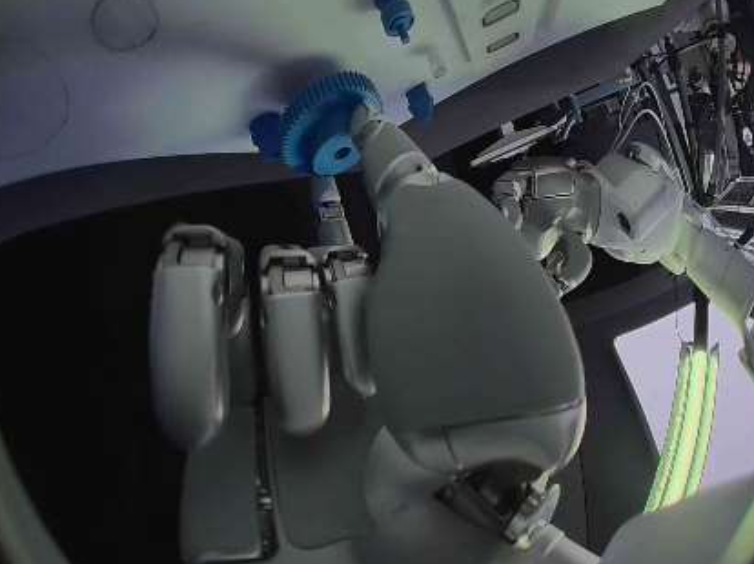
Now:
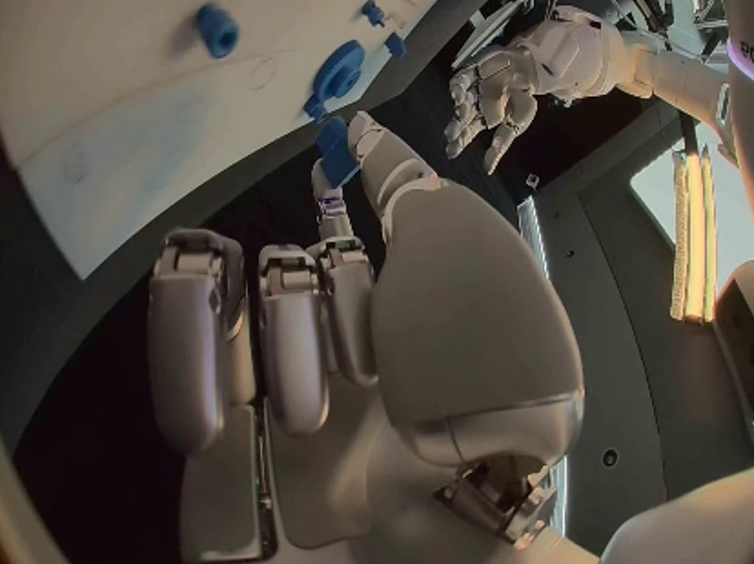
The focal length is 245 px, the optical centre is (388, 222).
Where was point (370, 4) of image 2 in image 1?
out of view
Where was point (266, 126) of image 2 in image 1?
[175, 127]
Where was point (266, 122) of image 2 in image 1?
[173, 121]
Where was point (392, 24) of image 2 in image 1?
[425, 65]
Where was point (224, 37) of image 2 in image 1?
moved
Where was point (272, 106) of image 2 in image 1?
[177, 97]
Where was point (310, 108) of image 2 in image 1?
[257, 131]
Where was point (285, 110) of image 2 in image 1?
[210, 114]
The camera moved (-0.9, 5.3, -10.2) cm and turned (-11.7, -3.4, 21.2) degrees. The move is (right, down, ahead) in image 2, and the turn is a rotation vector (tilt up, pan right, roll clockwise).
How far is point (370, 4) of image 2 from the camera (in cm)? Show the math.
Match in image 1: out of view, so can't triangulate
Estimated depth ≈ 17.2 cm
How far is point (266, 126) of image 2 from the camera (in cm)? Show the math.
Match in image 1: (175, 127)
Lens distortion: too large to triangulate
Estimated depth ≈ 20.3 cm
